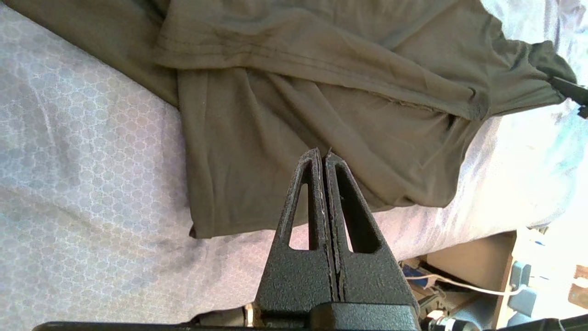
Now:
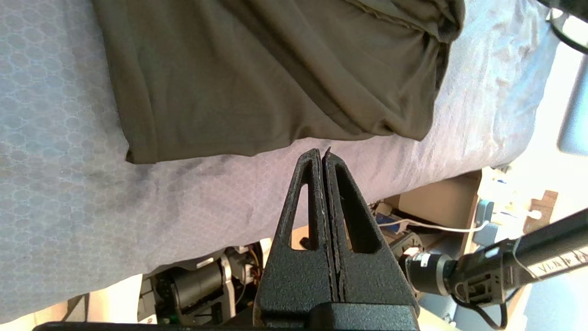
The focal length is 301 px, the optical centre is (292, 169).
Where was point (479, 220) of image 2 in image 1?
[515, 284]
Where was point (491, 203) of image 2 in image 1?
[528, 266]
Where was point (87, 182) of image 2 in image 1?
[158, 248]
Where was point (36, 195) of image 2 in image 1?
[122, 258]
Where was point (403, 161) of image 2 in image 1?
[426, 226]
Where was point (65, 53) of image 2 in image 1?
[158, 155]
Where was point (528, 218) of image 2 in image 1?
[573, 285]
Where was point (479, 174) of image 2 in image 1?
[514, 234]
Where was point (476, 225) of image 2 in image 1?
[511, 288]
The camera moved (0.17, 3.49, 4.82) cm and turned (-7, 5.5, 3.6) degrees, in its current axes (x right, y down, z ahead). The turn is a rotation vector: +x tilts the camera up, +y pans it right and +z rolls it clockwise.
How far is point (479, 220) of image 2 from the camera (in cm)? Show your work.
Match in image 1: (515, 284)
Lens distortion: small
Without the rotation = (515, 284) rotated by (7, -5.5, -3.6) degrees = (472, 226)
Disparity in x = 472 − 479 = -7 px, too small to triangulate
Depth ≈ 123.0 cm
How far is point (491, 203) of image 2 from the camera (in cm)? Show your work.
Match in image 1: (528, 266)
Lens distortion: small
Without the rotation = (528, 266) rotated by (7, -5.5, -3.6) degrees = (483, 209)
Disparity in x = 483 − 491 = -8 px, too small to triangulate
Depth ≈ 120.6 cm
